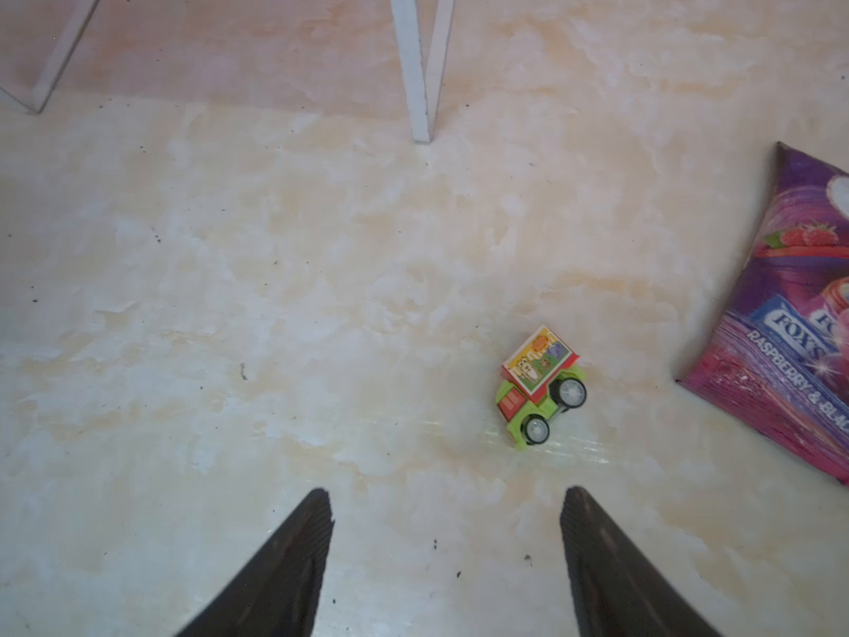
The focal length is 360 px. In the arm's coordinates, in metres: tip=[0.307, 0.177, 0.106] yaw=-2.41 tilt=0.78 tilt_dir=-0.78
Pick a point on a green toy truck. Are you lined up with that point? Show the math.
Green toy truck: pixel (541, 390)
Spot straight below the gripper: (452, 466)
Gap right in the picture ≈ 0.043 m
Gap up in the picture ≈ 0.034 m
Picture right, in the arm's axes = (cos(yaw), sin(yaw)) = (cos(-2.41), sin(-2.41)) = (-0.744, -0.668)
Picture up, in the arm's axes = (-sin(yaw), cos(yaw)) = (0.668, -0.744)
Move = gap right × picture right + gap up × picture up = 0.043 × (-0.744, -0.668) + 0.034 × (0.668, -0.744) = (-0.009, -0.054) m
Target = tip + move = (0.307, 0.177) + (-0.009, -0.054) = (0.298, 0.123) m
Distance to move = √((-0.009)² + (-0.054)²) = 0.055 m
Lined up (within 0.02 m)? 0.055 ≥ 0.02, so no
